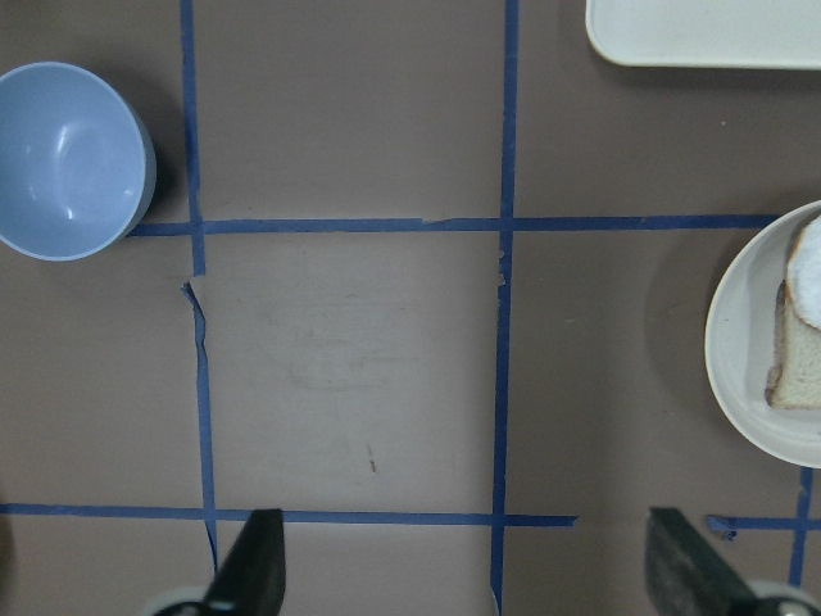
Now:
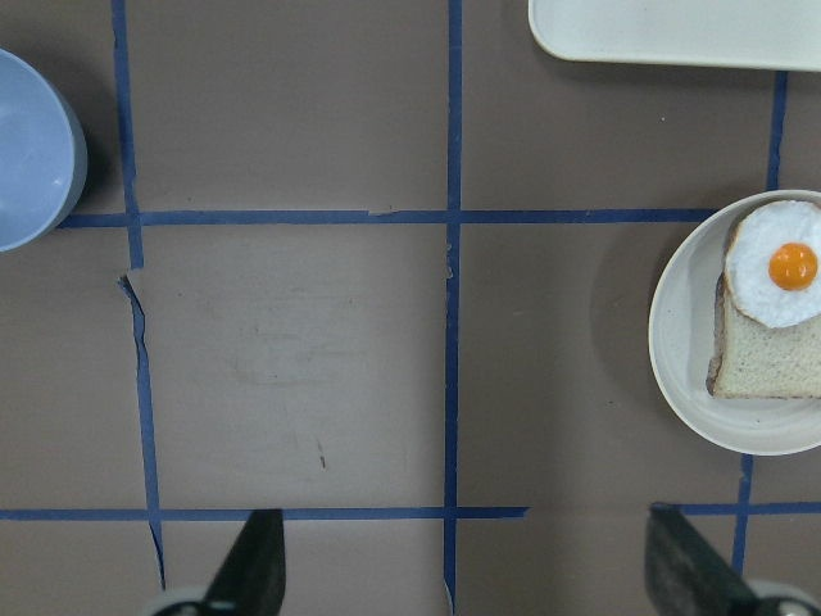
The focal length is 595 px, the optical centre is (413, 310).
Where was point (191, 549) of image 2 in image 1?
hidden
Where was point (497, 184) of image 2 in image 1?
[549, 192]
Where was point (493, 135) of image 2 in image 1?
[546, 143]
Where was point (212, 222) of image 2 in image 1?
[271, 230]
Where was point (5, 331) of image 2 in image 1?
[75, 334]
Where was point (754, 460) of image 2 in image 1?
[814, 473]
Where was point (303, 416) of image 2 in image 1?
[355, 420]
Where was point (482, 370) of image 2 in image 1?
[534, 377]
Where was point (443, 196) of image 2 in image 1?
[496, 204]
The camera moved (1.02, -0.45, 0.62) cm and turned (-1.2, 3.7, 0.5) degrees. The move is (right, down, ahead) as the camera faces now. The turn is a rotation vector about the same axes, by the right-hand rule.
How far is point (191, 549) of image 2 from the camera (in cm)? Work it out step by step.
In image 1: hidden, so can't triangulate
Depth ≈ 48.9 cm
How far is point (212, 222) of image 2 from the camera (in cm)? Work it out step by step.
In image 1: (271, 230)
Lens distortion: small
Corrected for the turn = (271, 230) rotated by (1.2, -3.7, -0.5) degrees = (228, 217)
Disparity in x = 228 − 212 = 16 px
Pixels from centre = 228 − 413 = -185 px
Depth = (focal length × move right − pixels from centre × move ahead) ÷ disparity = (595 × 1.02 − (-185) × 0.62) ÷ 16 = (606.9 − (-114.7)) ÷ 16 = 721.6 ÷ 16 = 45.1 cm
